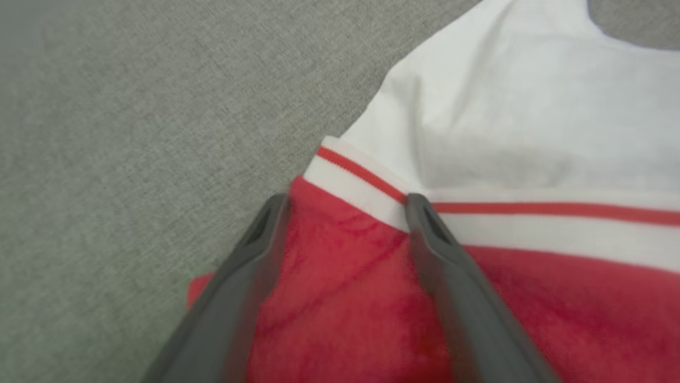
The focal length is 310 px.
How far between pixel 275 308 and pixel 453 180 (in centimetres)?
6.8

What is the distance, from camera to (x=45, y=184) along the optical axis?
0.107 meters

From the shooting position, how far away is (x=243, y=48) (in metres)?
0.113

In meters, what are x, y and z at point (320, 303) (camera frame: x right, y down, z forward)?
(-0.006, 0.033, 0.090)

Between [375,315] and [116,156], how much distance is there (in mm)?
101

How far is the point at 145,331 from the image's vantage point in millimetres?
93

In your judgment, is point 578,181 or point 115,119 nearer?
point 578,181

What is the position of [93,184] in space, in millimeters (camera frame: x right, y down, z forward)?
(-83, -2, 105)

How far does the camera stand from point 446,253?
0.077 metres

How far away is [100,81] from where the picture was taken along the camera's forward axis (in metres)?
0.116

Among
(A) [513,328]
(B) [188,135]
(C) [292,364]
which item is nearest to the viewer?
(A) [513,328]

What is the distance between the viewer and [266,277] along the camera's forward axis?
0.263ft

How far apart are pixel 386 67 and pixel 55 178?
0.122m

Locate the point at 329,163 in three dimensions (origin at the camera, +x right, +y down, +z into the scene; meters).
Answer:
(-0.003, -0.009, 0.101)

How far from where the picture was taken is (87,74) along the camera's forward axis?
0.118 metres

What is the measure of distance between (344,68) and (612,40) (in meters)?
0.102

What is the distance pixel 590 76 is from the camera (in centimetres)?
9.5

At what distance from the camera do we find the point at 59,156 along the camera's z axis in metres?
0.109

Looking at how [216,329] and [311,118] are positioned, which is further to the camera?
[311,118]

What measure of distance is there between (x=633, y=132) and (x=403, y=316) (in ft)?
0.292

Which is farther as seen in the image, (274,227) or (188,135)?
(188,135)

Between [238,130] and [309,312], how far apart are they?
6.3cm

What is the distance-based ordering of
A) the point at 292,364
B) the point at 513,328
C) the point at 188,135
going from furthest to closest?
the point at 188,135
the point at 292,364
the point at 513,328
